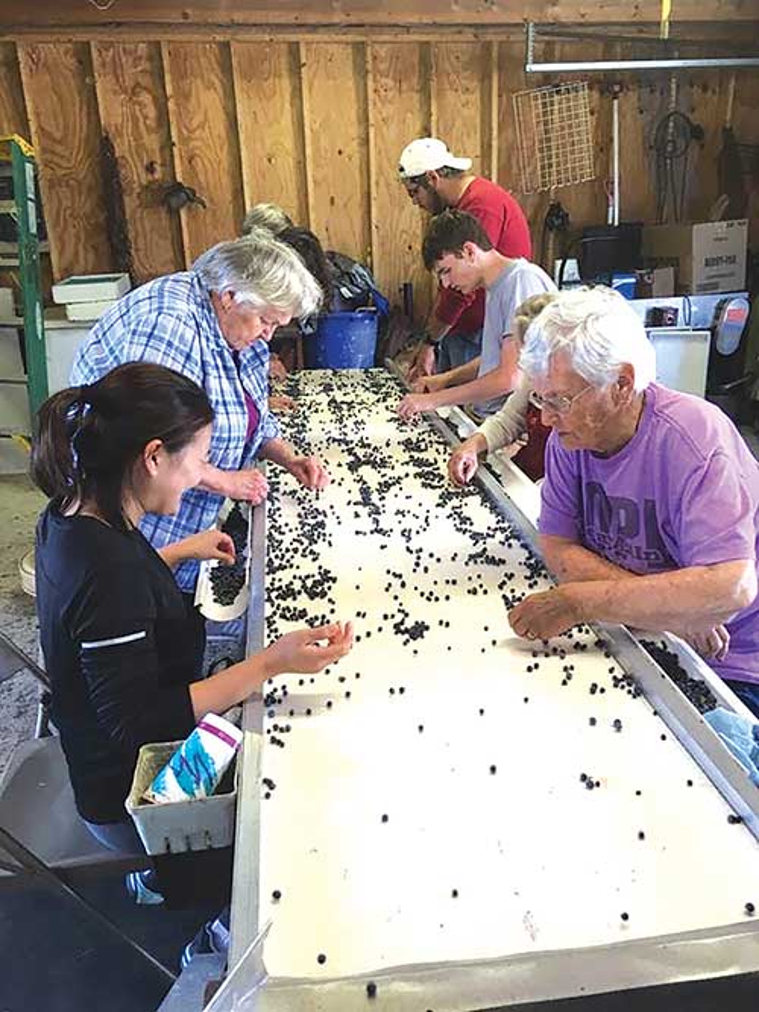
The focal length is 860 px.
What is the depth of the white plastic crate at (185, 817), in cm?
119.1
